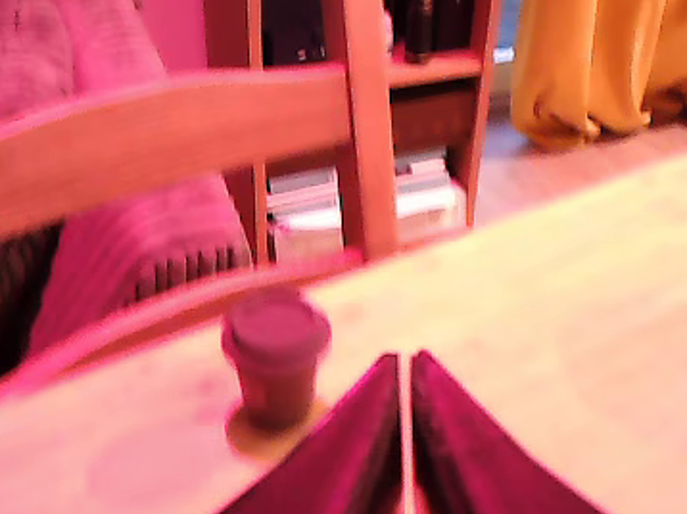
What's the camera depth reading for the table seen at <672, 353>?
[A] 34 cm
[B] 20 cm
A

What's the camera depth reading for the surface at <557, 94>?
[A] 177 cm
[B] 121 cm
A

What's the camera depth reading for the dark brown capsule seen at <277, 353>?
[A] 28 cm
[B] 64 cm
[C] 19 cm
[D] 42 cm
A

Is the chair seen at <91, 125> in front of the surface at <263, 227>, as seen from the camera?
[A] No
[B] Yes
B

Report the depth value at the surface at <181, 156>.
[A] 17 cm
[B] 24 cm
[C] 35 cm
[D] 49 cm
D

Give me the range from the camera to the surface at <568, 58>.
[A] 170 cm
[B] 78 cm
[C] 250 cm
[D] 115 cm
A

